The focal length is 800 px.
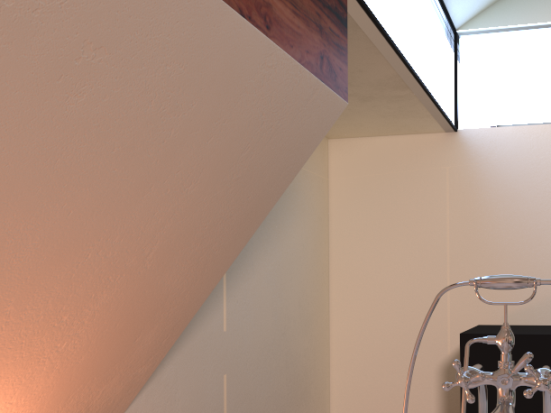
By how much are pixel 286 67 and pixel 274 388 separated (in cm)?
236

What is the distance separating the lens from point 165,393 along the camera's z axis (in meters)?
2.95

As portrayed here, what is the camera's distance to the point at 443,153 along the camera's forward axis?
479 centimetres

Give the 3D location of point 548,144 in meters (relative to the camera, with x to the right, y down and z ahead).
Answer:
(1.59, -0.36, 4.58)

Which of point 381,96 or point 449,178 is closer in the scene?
point 381,96

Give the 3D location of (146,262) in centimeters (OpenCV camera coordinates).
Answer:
(-33, 15, 207)

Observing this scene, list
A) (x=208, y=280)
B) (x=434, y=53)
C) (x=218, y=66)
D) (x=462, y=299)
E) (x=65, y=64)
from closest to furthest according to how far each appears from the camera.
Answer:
(x=65, y=64)
(x=218, y=66)
(x=208, y=280)
(x=434, y=53)
(x=462, y=299)

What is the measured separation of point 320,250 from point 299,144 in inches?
97.6

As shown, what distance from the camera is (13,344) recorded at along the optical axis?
1.81m

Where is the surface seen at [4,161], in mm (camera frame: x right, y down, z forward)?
(-457, -73, 1408)

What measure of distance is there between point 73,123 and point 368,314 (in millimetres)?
3574

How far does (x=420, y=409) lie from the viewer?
15.4 ft

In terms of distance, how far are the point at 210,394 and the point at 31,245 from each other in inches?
72.5

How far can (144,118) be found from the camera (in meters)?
1.66

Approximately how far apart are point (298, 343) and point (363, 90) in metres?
1.44

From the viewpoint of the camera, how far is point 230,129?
1.98m

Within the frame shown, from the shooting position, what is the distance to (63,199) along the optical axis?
63.5 inches

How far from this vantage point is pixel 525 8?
15.6 ft

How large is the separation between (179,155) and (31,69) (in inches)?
22.5

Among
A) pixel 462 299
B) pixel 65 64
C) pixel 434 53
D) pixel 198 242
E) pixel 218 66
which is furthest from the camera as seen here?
pixel 462 299

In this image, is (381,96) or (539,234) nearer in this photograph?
(381,96)

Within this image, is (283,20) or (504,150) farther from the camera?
(504,150)

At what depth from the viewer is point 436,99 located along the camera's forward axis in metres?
4.39
